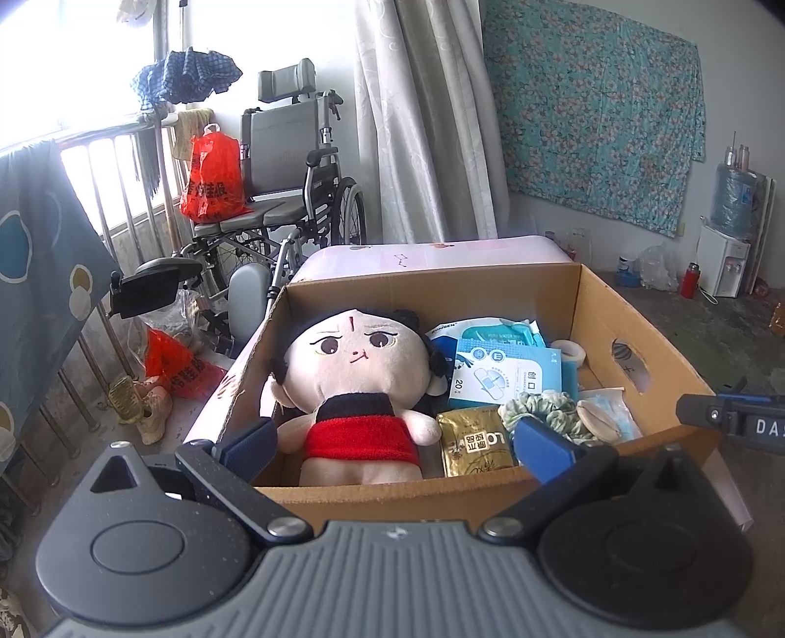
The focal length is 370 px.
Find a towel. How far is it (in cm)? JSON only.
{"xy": [192, 120], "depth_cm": 194.3}
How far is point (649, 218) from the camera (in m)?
1.61
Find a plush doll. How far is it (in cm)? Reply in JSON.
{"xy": [358, 371], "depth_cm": 35.5}
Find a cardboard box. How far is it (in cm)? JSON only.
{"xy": [570, 304], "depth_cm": 46.7}
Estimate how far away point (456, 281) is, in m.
0.46
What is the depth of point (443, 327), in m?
0.47
